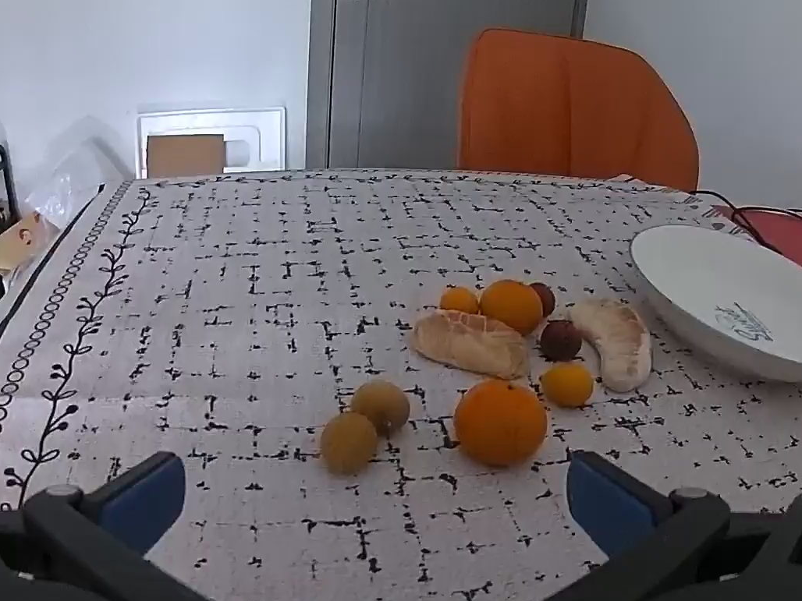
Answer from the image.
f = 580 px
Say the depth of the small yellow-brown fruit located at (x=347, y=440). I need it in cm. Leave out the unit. 25.3
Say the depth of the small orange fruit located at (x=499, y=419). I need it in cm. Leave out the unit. 25.6
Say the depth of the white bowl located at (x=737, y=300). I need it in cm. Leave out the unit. 41.7
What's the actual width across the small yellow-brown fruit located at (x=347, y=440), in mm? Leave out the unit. 25
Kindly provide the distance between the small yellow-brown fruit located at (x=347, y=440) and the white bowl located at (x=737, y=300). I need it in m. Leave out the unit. 0.359
